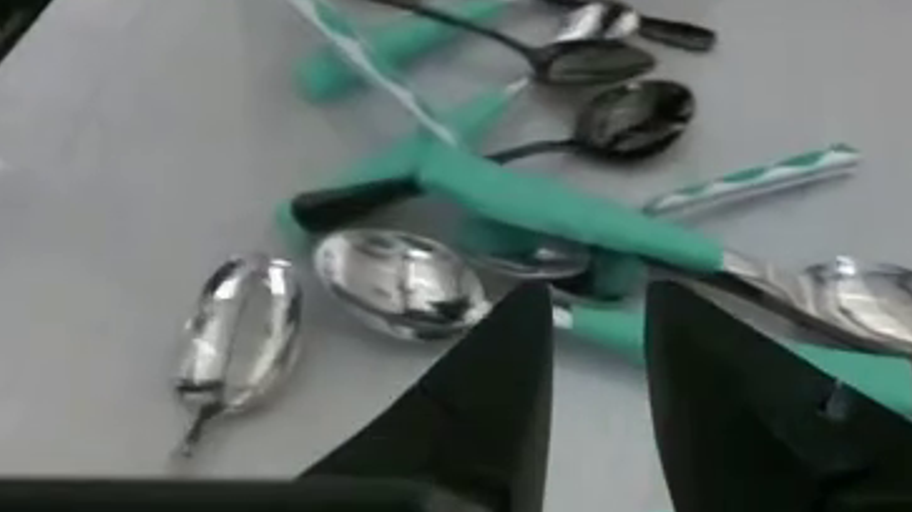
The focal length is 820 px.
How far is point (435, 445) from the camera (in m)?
0.06
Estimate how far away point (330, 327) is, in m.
0.26
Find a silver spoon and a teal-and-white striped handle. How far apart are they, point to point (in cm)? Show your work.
Silver spoon: at (242, 330), depth ≈ 24.2 cm
Teal-and-white striped handle: at (315, 6), depth ≈ 34.3 cm
Offset across the image ≈ 11.7 cm
Depth offset = 34.3 − 24.2 = 10.1 cm
Total distance = √(offset across the image² + depth offset²) = √(11.7² + 10.1²) = 15.5 cm
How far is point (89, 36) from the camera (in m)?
0.36
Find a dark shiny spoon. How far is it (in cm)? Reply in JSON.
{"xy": [631, 119], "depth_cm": 32.9}
